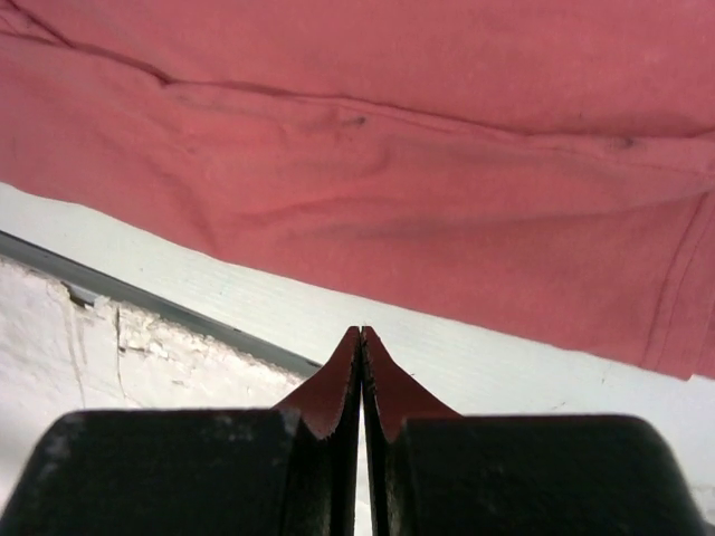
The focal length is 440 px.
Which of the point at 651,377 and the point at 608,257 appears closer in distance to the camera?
the point at 608,257

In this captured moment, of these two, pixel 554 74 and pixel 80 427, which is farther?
pixel 554 74

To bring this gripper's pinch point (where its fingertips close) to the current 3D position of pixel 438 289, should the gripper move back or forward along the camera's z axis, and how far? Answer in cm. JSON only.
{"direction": "forward", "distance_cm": 7.6}

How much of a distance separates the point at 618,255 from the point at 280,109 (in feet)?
0.55

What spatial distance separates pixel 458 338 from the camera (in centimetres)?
23.8

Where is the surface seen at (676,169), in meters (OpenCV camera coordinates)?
(0.125, -0.043, 0.176)

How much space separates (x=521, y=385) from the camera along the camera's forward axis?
9.42 inches

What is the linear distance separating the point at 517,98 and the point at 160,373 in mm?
281

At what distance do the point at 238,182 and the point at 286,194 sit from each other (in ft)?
0.09

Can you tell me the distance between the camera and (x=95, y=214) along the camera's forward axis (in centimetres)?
27.4

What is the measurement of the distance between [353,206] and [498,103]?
0.08m

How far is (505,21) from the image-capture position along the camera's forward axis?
17.2cm

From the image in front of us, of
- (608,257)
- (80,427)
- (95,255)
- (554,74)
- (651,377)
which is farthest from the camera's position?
(95,255)

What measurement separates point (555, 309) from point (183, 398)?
0.25 meters

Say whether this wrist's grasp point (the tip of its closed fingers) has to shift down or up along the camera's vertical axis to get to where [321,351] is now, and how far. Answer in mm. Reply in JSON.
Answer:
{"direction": "down", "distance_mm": 28}

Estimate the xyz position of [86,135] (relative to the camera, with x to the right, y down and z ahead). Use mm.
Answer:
(-157, -78, 244)

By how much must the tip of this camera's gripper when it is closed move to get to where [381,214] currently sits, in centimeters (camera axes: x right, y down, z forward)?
(0.9, -4.7, 6.6)

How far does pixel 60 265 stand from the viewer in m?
0.30

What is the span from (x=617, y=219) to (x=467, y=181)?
6.6 cm

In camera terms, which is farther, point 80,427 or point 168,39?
point 168,39

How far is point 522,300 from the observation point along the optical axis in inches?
8.52

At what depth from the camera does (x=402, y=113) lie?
0.20m

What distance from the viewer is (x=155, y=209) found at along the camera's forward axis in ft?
0.82

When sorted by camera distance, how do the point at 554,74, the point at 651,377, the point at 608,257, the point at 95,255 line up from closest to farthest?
the point at 554,74
the point at 608,257
the point at 651,377
the point at 95,255

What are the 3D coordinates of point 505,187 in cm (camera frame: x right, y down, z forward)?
(6.2, -3.9, 19.5)

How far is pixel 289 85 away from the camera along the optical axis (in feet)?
0.68

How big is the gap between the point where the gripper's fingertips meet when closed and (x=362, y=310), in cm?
9.8
